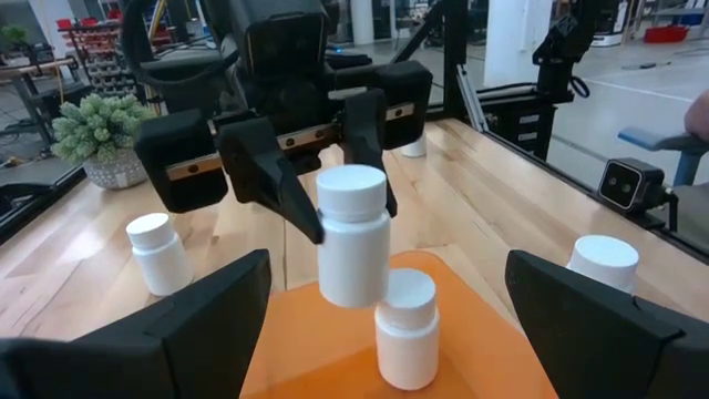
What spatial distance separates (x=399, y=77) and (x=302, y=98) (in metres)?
0.07

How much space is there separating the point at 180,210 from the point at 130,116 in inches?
16.91

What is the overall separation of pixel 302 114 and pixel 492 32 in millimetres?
3564

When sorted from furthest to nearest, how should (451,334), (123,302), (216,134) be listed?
(123,302) → (451,334) → (216,134)

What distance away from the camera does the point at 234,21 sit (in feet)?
0.66

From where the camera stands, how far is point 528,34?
3.02 meters

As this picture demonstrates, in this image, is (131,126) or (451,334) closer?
(451,334)

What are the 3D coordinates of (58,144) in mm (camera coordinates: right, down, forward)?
(-444, -87, 526)

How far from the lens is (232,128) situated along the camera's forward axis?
19.0cm

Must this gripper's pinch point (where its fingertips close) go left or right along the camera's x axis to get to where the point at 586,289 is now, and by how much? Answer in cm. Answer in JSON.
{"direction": "right", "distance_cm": 4.0}

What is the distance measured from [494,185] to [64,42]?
4501 millimetres

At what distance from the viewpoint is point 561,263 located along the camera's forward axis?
334 mm

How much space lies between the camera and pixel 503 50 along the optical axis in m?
3.21

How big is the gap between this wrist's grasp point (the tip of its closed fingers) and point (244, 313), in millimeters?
45

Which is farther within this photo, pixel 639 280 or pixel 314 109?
pixel 639 280

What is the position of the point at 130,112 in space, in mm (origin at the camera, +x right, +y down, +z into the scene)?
(-357, -143, 558)

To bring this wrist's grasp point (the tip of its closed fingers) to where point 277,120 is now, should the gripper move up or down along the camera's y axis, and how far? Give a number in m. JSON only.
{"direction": "up", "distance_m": 0.070}

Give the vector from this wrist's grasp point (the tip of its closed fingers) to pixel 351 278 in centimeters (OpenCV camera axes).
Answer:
(-1.3, 1.9, 7.3)

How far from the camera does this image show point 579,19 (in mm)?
722

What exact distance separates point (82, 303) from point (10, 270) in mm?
140

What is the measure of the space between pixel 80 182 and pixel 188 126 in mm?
568

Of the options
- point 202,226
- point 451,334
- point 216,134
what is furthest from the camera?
point 202,226

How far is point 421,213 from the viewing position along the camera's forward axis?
17.25 inches

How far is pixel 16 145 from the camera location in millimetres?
3313

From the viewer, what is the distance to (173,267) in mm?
334

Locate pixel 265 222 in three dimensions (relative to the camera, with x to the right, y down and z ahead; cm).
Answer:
(-11.6, 2.4, 45.1)

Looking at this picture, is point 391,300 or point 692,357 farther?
point 391,300
